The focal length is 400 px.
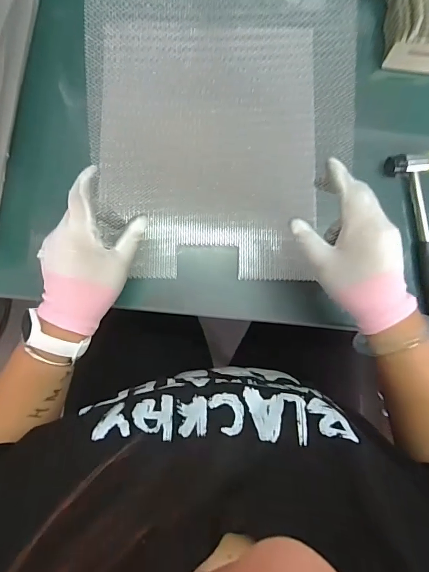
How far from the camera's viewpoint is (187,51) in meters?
0.388

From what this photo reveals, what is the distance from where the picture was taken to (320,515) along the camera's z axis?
10.64 inches

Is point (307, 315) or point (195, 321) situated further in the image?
point (195, 321)

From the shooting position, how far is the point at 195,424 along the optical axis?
311 mm

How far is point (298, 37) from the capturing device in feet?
1.311

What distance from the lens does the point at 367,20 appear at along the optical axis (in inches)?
21.49

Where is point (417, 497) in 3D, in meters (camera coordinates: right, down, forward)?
(0.132, 0.137, 0.286)

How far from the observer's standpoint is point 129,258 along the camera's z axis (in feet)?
1.312

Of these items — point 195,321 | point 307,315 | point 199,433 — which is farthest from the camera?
point 195,321

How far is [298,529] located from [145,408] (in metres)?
0.130

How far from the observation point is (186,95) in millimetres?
401

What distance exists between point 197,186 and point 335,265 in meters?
0.165

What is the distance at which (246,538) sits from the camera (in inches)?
10.23

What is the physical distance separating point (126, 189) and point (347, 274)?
23.3 centimetres

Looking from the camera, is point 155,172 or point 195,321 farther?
point 195,321

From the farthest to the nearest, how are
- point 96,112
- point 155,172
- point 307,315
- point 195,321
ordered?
point 195,321 > point 307,315 > point 155,172 > point 96,112

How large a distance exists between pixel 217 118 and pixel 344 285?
0.214 metres

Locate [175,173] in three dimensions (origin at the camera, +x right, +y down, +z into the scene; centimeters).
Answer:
(-4.2, -12.1, 42.0)

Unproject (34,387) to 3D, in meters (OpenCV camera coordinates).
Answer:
(-0.177, 0.098, 0.392)

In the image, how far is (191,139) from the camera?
415 millimetres

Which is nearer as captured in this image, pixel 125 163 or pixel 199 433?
pixel 199 433

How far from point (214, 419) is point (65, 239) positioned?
20.4cm

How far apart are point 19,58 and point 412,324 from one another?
0.535m
